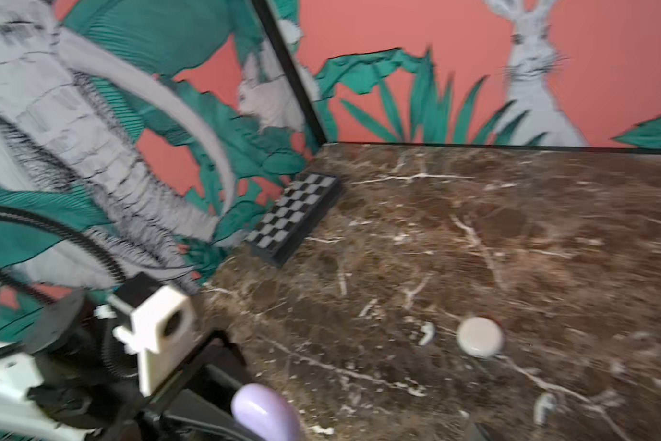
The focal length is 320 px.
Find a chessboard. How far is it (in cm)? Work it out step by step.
Position in the image: (294, 214)
Edges: (260, 257), (327, 175)
Size in the image = sqrt((327 - 260)^2 + (257 - 175)^2) = 106 px
Real size: about 24.1 cm
Distance from the camera = focal length * real size / size in the image = 320 * 24.1 / 106 = 72.8 cm
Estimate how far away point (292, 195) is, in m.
0.782
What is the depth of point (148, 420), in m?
0.237
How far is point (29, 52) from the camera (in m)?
0.538
